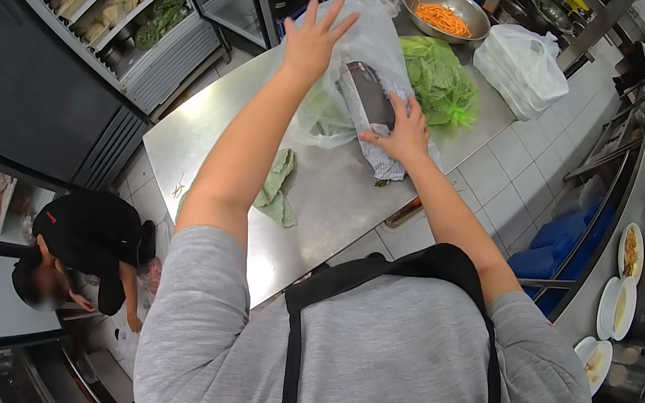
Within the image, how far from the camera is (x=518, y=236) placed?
1.248 m

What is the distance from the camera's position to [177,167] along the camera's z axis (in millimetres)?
530

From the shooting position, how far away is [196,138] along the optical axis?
549mm

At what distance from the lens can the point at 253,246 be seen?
48.1 centimetres

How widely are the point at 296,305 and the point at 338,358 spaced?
0.058m

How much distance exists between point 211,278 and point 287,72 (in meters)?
0.249

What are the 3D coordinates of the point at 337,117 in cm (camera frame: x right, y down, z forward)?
(2.6, -15.5, 47.4)

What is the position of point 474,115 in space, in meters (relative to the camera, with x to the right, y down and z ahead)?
(0.319, -0.183, 0.474)

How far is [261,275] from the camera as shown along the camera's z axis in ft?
1.501

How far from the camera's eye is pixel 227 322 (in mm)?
172

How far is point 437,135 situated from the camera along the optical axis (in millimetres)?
526

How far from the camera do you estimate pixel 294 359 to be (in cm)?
16.4

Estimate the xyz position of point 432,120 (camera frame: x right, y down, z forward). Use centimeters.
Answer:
(22.0, -16.3, 48.6)

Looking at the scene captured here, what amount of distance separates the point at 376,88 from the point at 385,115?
0.055m

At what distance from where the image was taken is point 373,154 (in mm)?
484

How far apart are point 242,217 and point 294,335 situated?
5.25 inches
